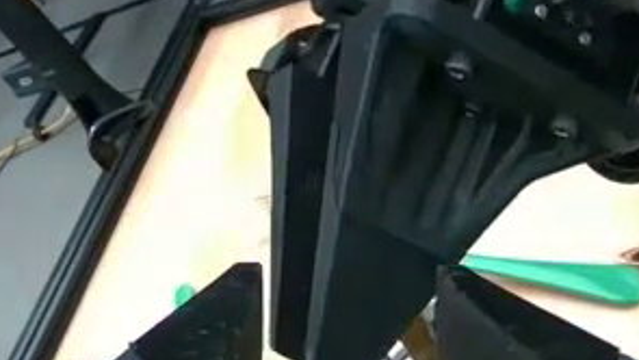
the spot at pixel x=334, y=315 range from camera = 0.144 m.
the spot at pixel x=445, y=79 observed depth = 0.136 m.
the spot at pixel x=393, y=235 camera range = 0.142 m.
depth margin the spot at pixel x=196, y=109 over the spot at pixel x=338, y=254 = 0.547 m.
farther of the spot at pixel x=72, y=354 and the spot at pixel x=614, y=263 = The spot at pixel x=72, y=354.
true distance the spot at pixel x=72, y=354 to the spot at pixel x=393, y=235 = 0.463 m.
measured distance the spot at pixel x=445, y=79 to the spot at pixel x=338, y=254 = 0.040 m.
